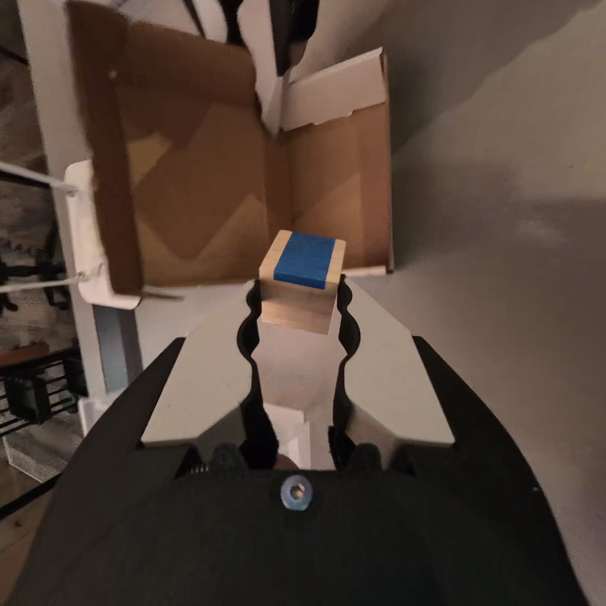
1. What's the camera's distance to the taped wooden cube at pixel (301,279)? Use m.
About 0.127 m.
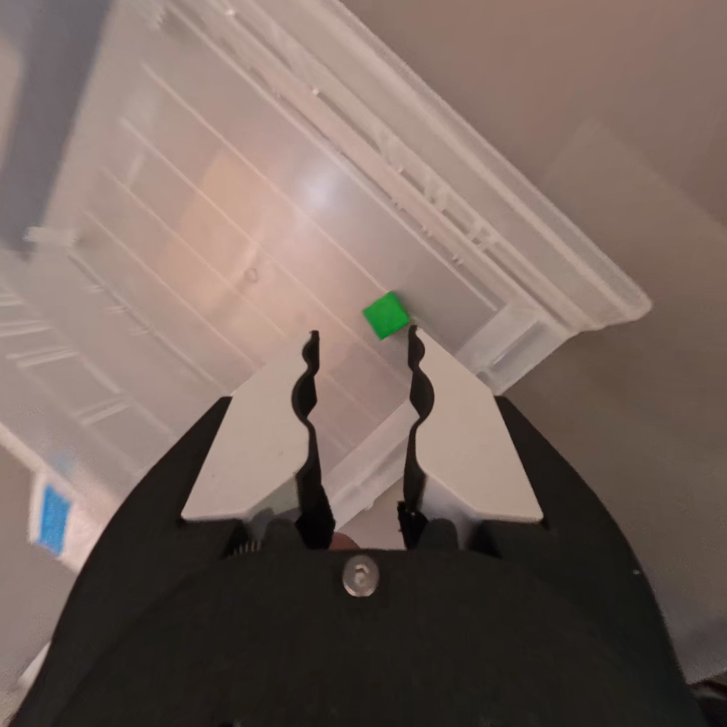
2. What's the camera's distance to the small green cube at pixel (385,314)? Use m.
About 0.170 m.
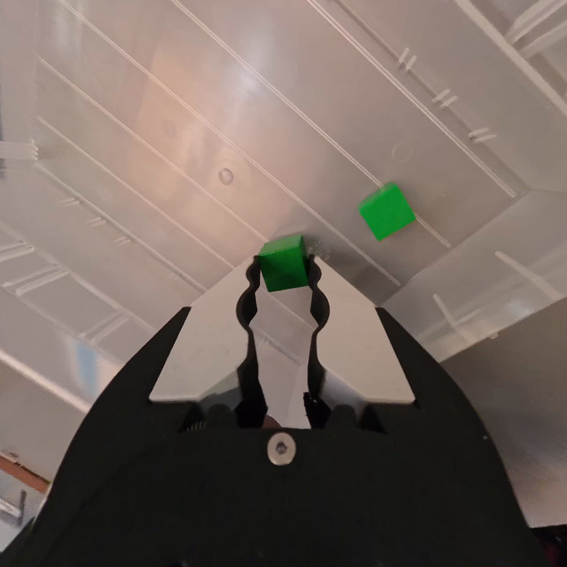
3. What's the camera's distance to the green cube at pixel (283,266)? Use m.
About 0.133 m.
